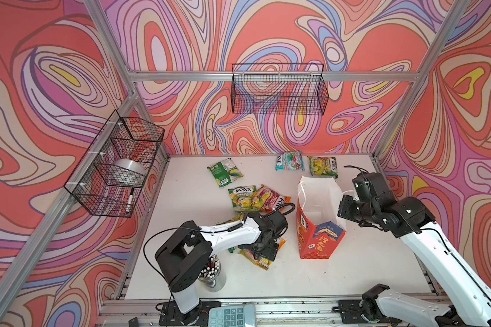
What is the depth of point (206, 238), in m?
0.481
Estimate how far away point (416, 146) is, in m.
0.926
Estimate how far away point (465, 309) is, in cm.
39.6
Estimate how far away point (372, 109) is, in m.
1.072
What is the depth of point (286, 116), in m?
1.111
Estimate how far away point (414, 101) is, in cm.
98.6
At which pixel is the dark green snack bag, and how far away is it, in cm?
(224, 171), 113.5 cm
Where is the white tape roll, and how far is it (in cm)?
(131, 165), 75.0 cm
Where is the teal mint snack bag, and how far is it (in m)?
(288, 161), 1.169 m
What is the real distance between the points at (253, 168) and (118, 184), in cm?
61.1
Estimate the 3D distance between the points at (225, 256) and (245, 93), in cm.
71.8
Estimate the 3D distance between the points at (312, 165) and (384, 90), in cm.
46.7
